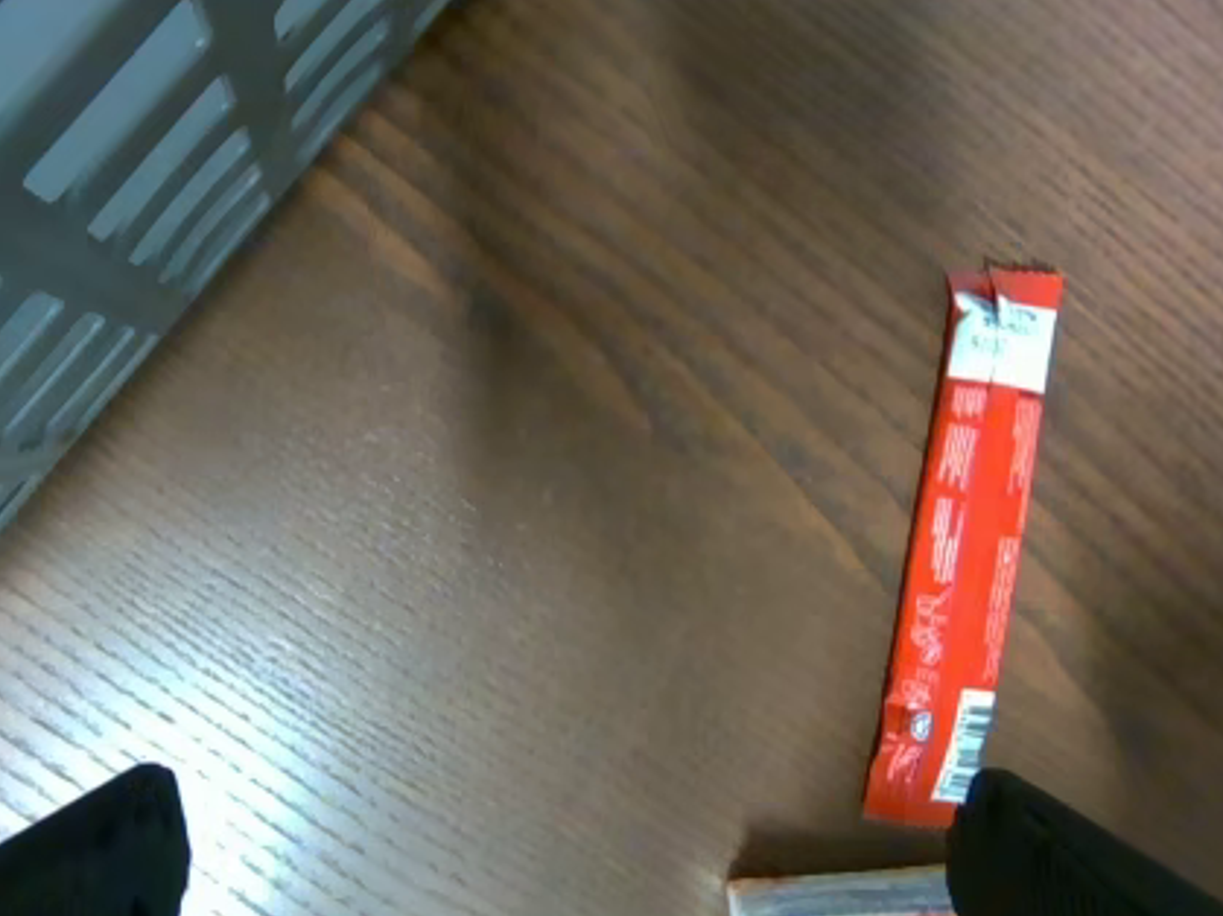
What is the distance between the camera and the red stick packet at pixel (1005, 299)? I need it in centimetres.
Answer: Around 26.3 cm
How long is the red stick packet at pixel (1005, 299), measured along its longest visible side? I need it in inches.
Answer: Around 6.2 in
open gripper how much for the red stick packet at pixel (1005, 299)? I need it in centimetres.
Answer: Around 2.9 cm
